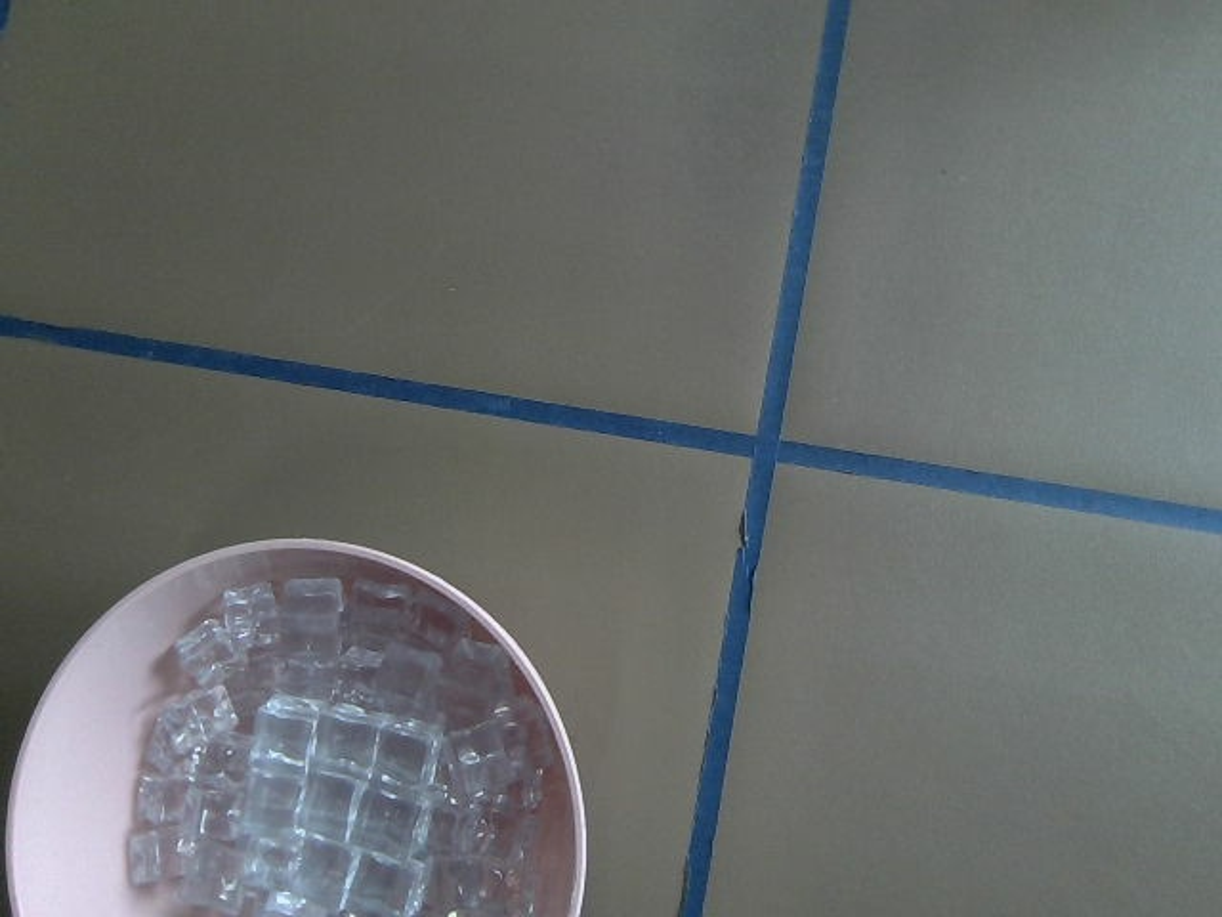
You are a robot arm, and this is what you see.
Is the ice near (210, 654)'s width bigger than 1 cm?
yes

